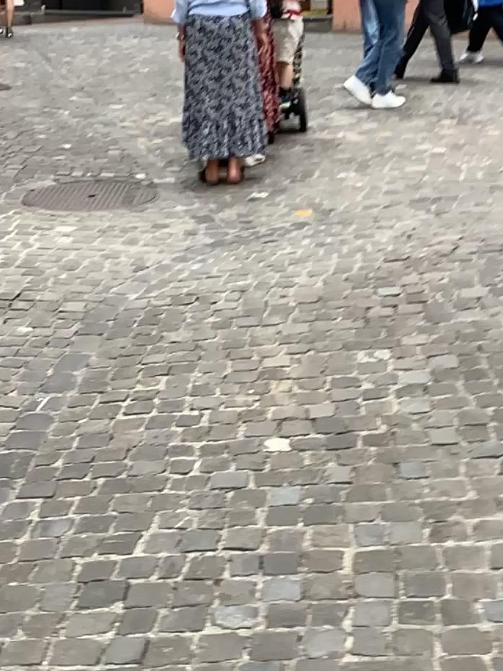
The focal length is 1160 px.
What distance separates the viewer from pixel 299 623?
2365 millimetres

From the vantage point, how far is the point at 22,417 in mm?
3508

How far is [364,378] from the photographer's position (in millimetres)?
3528

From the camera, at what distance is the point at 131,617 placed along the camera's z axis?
2444mm

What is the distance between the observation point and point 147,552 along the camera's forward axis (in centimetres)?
270

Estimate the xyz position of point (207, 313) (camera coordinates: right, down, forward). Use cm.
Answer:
(-16, -8, 425)

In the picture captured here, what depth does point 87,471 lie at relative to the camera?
3140 mm

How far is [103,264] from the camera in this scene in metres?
4.90

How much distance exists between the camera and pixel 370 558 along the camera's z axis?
2.57 m

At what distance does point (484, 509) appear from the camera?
272 centimetres
